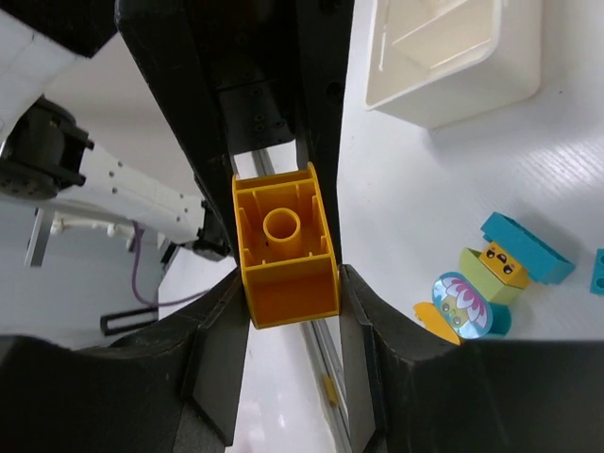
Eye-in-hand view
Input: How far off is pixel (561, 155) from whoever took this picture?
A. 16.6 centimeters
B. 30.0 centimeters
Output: B
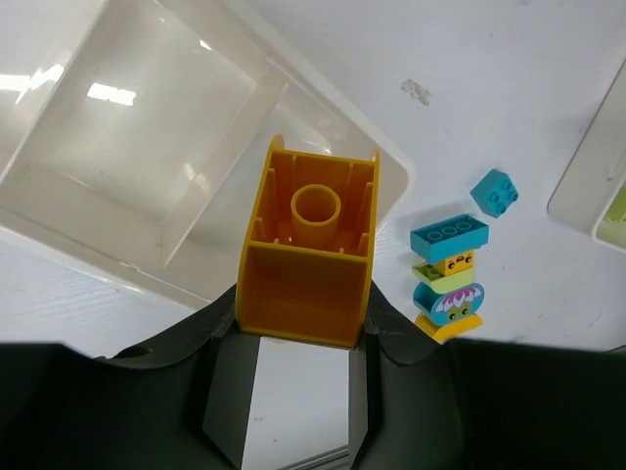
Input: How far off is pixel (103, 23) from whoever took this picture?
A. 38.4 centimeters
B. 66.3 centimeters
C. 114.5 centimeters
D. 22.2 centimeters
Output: D
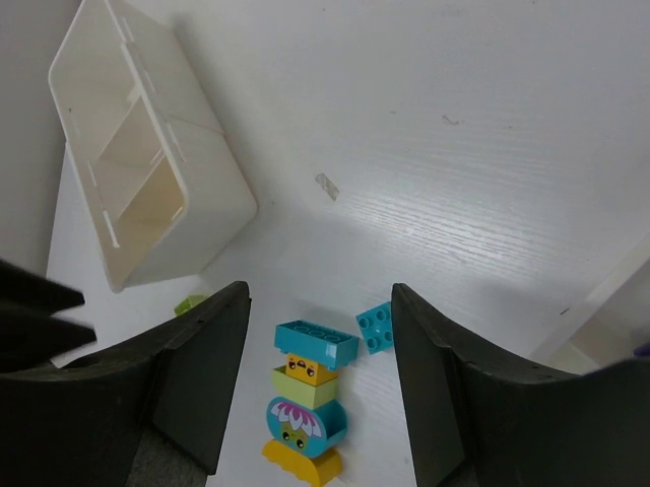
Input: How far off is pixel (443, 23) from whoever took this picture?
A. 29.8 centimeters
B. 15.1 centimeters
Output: A
